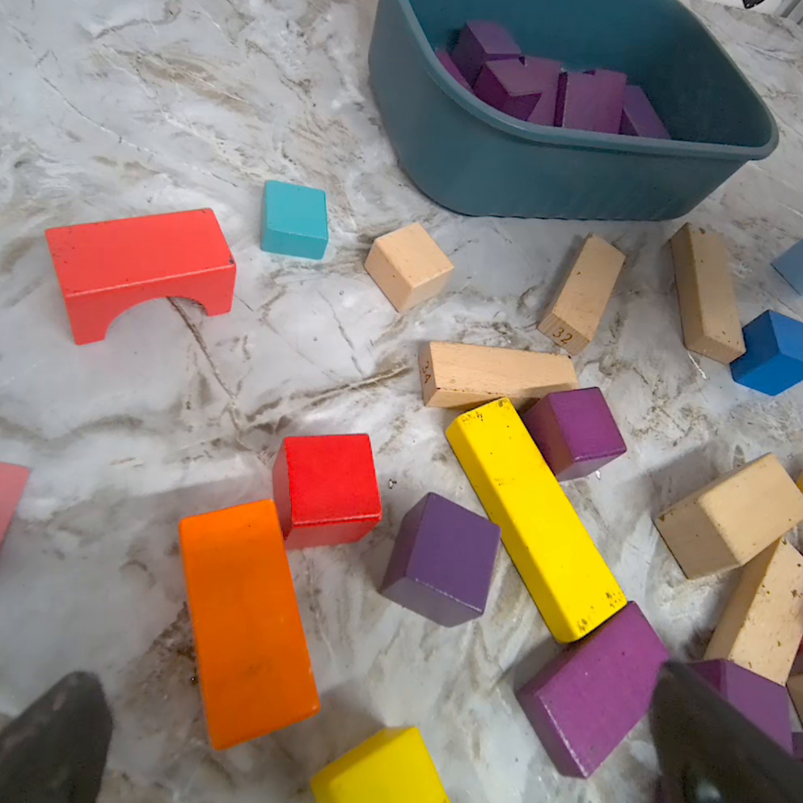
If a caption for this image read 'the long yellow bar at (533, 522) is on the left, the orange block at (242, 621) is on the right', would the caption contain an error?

Yes.

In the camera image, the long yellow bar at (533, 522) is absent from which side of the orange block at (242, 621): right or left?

Left.

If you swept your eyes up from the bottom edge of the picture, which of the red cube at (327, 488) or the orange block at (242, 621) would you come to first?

The orange block.

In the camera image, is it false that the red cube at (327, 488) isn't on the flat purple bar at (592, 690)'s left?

Yes.

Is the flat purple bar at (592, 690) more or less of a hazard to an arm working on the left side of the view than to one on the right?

Less.

